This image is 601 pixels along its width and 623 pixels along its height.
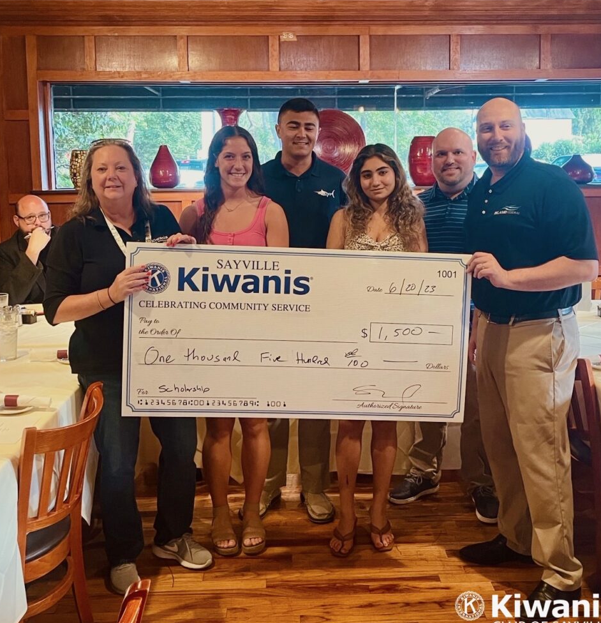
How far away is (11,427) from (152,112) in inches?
145

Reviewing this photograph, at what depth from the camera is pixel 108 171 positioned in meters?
1.91

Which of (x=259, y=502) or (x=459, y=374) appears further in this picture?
(x=259, y=502)

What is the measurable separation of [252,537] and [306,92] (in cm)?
353

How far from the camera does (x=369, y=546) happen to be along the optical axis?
2.35 metres

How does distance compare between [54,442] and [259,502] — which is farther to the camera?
[259,502]

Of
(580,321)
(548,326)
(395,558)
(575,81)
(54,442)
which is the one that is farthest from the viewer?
(575,81)

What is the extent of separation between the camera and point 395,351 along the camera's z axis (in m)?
2.03

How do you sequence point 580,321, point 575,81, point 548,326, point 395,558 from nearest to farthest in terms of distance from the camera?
point 548,326, point 395,558, point 580,321, point 575,81

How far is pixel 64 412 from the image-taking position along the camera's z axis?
6.10ft

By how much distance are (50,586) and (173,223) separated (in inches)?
47.3

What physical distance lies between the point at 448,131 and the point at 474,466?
1497 mm

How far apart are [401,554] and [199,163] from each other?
351 cm

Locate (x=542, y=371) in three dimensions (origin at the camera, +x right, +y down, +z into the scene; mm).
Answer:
(774, 193, 1880)

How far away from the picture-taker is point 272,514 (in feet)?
8.69

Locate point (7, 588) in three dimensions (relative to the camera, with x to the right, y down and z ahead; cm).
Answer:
(-65, 62, 133)

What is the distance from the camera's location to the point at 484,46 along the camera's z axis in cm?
454

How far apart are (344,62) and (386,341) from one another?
3.22 meters

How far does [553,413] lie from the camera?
6.16 feet

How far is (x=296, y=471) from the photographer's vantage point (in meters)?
2.84

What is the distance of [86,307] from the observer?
1.88 m

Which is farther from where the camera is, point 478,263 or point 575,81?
point 575,81

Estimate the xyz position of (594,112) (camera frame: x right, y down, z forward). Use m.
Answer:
(2.41, -1.64, 4.81)
